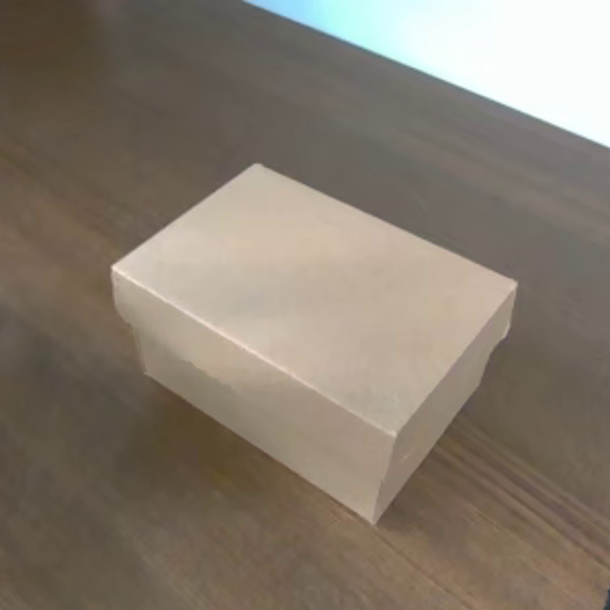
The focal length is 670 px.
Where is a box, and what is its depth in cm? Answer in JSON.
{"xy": [322, 326], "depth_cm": 36.1}
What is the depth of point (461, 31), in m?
0.706
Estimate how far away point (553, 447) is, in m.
0.433
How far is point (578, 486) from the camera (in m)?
0.416
